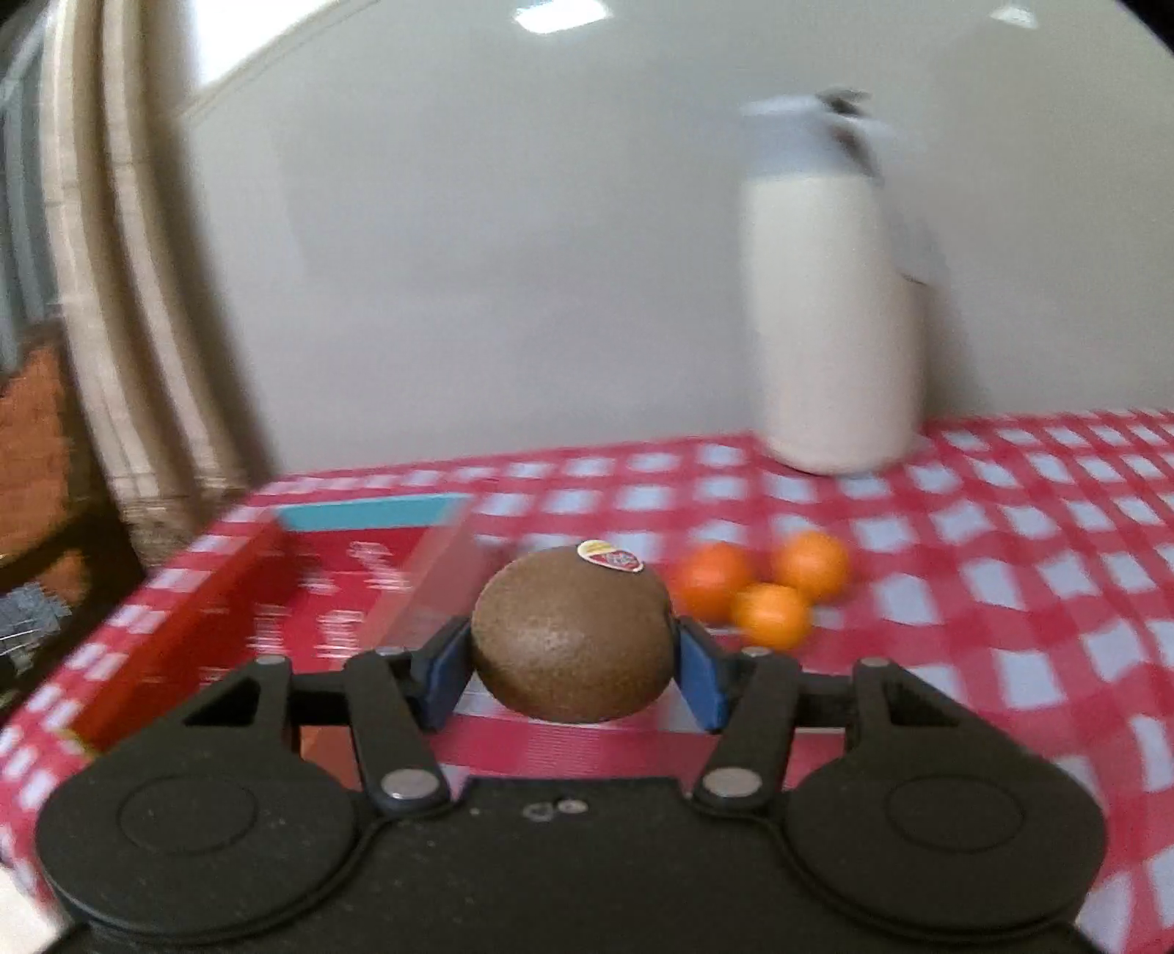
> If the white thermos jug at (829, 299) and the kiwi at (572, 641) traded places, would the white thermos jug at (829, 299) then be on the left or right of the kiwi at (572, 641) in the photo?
Left.
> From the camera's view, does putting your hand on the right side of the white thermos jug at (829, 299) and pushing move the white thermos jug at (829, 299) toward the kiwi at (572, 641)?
Yes.
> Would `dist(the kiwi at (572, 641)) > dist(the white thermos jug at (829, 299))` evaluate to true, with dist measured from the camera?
No.
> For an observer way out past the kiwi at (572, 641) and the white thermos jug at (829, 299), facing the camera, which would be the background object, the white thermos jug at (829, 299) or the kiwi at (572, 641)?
The kiwi.
